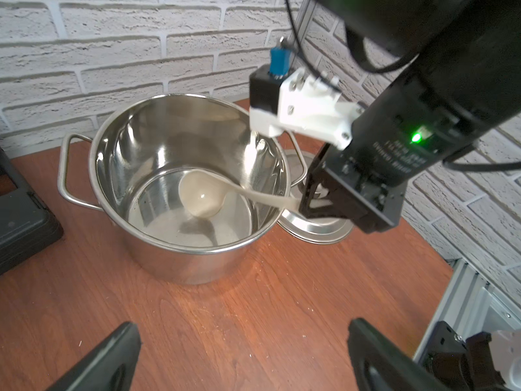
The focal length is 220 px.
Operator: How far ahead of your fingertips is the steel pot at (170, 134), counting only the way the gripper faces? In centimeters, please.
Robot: About 34.8 centimeters.
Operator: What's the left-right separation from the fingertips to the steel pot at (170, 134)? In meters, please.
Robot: 0.137 meters to the left.
